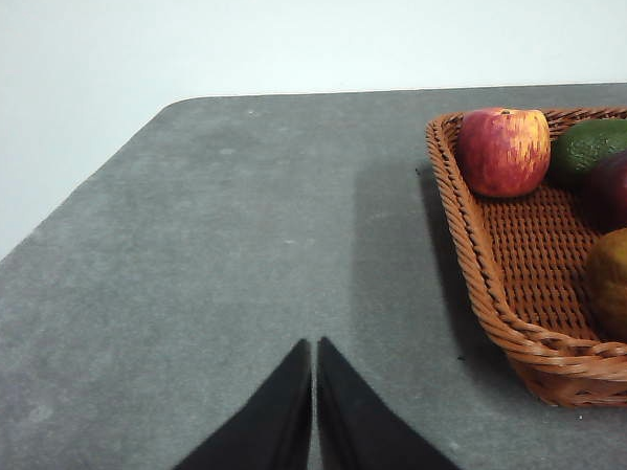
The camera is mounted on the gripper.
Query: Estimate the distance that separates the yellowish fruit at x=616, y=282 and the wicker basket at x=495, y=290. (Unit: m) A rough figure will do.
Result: 0.07
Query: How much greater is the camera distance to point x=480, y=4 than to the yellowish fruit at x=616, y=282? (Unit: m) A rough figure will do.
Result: 0.39
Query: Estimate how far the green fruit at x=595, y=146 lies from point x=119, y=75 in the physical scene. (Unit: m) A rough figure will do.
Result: 0.63
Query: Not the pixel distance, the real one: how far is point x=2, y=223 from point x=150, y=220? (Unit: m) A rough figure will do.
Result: 0.59
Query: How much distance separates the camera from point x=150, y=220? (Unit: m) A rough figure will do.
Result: 0.41
